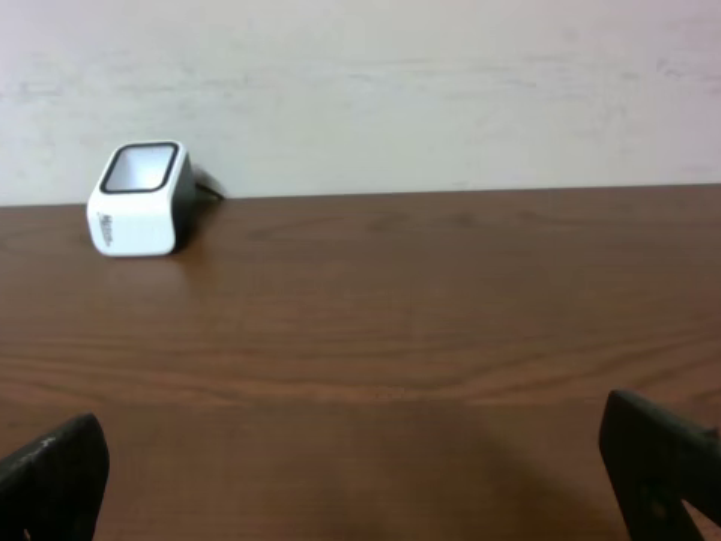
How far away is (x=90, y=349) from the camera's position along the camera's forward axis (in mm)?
371

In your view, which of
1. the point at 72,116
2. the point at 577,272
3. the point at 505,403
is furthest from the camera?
the point at 72,116

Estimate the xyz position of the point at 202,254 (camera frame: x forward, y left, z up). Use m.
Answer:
(0.492, 0.162, 0.016)

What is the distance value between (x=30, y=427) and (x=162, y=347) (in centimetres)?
9.9

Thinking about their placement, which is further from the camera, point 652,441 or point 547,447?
point 547,447

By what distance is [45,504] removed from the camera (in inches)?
2.77

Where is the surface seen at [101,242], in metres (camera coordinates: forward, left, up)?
(0.479, 0.262, 0.028)

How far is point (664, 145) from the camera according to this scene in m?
0.572

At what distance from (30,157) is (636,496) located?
0.702 meters

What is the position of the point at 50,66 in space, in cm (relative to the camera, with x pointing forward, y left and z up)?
(52.9, 35.0, 23.0)

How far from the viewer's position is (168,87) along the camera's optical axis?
540mm

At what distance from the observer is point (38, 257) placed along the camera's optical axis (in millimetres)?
501

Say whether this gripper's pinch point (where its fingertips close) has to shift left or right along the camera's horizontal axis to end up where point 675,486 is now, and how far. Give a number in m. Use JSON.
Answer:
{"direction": "right", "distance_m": 0.051}

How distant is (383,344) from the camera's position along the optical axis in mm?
366

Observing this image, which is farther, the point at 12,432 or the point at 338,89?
the point at 338,89

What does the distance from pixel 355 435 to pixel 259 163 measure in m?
0.390

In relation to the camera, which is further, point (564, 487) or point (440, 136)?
point (440, 136)

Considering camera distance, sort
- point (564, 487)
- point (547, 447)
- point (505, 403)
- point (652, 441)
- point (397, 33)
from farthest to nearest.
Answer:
point (397, 33) > point (505, 403) > point (547, 447) > point (564, 487) > point (652, 441)

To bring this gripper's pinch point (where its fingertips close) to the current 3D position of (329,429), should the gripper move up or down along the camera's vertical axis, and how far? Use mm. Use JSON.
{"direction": "down", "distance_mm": 63}

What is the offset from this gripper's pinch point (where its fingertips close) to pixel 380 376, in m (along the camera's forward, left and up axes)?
(0.243, -0.018, -0.039)

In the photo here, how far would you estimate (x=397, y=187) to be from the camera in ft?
1.979

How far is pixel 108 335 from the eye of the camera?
1.263ft

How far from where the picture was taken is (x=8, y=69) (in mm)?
531

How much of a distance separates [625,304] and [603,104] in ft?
0.865

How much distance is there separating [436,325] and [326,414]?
4.71 inches

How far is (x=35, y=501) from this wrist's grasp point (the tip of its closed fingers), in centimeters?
5.0

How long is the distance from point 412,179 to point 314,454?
393mm
